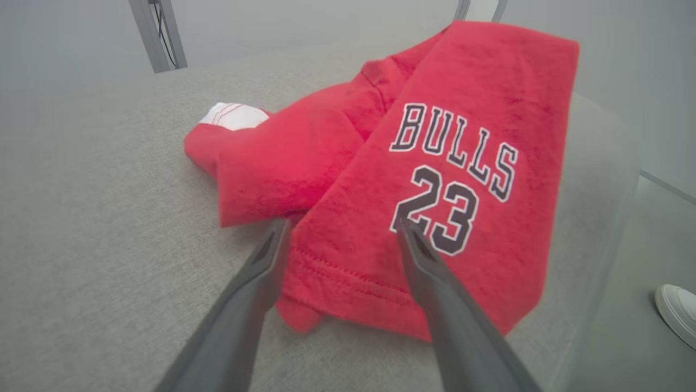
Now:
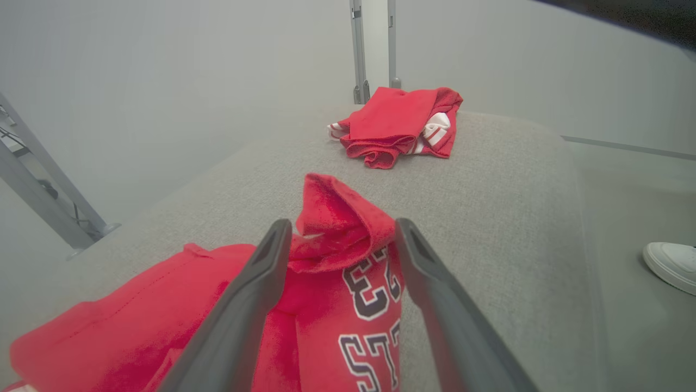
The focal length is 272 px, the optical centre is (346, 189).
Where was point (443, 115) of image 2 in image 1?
hidden
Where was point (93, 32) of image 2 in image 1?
out of view
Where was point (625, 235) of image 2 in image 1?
[645, 272]
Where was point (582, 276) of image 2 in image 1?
[607, 212]
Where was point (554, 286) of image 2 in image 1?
[582, 207]
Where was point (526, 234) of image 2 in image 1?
[571, 171]
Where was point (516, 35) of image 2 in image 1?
[627, 47]
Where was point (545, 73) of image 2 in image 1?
[639, 97]
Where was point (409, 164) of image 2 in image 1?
hidden
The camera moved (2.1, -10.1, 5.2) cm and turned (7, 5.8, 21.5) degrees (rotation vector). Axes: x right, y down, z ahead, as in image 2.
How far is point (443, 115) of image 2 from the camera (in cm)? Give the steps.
Match in image 1: hidden, so can't triangulate
Depth ≈ 34.6 cm
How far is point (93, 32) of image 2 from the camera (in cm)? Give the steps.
Match in image 1: out of view, so can't triangulate
Depth ≈ 44.4 cm
